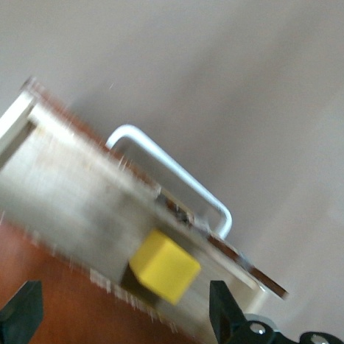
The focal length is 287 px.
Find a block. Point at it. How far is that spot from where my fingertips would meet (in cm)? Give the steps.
Where the fingertips would meet: pixel (125, 287), depth: about 16.4 cm
Block: pixel (164, 264), depth: about 28.4 cm
Ahead = object depth - fingertip depth = 28.4 - 16.4 = 12.0 cm
Right of the fingertips: about 3.0 cm
Down from the fingertips: about 2.2 cm
Total distance = sqrt(ahead^2 + right^2 + down^2) = sqrt(12.0^2 + 3.0^2 + 2.2^2) = 12.6 cm
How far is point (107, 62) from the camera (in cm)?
41.2
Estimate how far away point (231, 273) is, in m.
0.33
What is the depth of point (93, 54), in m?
0.41
